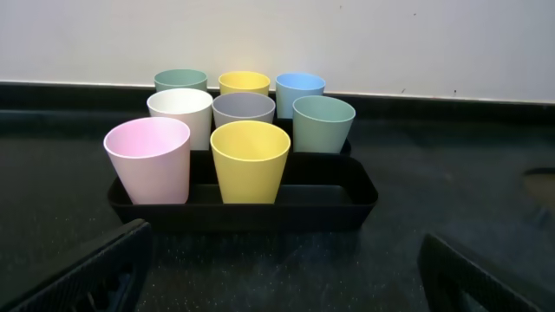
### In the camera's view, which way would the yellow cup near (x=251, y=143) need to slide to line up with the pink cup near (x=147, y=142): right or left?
left

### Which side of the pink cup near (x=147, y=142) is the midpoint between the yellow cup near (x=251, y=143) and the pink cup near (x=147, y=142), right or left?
right

